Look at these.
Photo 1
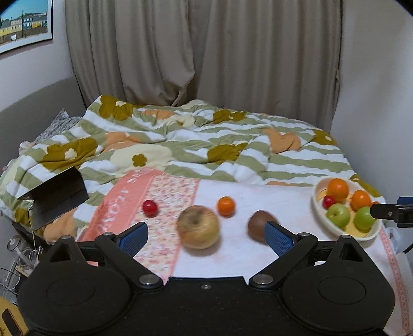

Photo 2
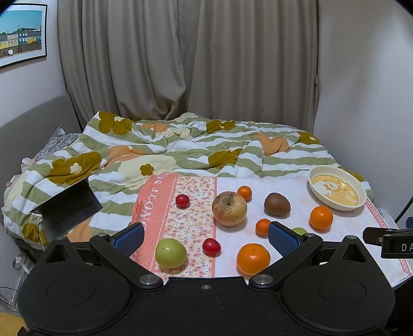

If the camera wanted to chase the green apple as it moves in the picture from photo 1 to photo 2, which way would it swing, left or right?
Left

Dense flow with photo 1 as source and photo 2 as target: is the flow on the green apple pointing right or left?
Left

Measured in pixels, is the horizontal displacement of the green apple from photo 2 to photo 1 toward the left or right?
Right

